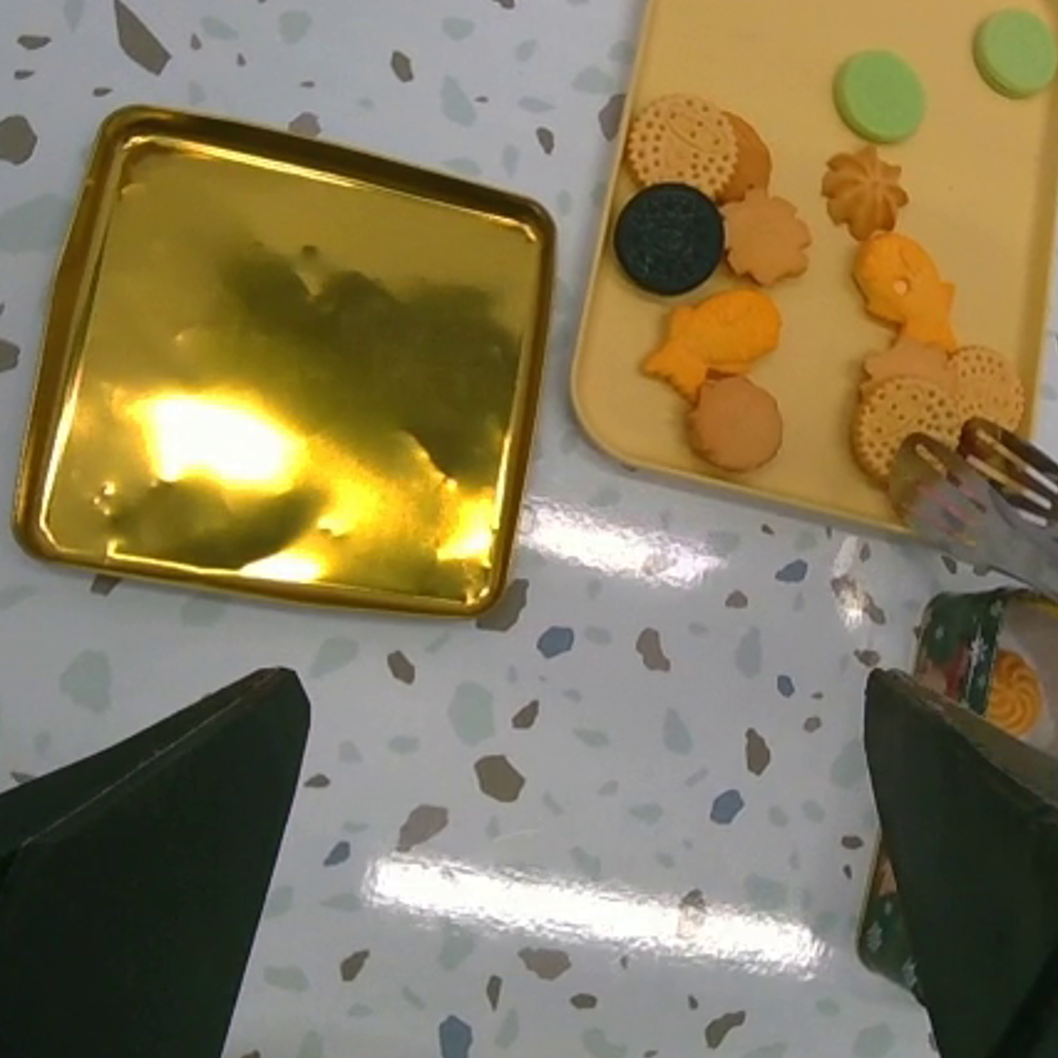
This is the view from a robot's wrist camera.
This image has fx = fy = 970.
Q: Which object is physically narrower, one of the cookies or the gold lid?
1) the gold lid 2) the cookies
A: 2
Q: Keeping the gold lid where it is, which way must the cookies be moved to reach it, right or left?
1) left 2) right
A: 1
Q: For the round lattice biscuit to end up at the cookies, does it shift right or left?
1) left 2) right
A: 1
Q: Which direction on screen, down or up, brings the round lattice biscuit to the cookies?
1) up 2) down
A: 1
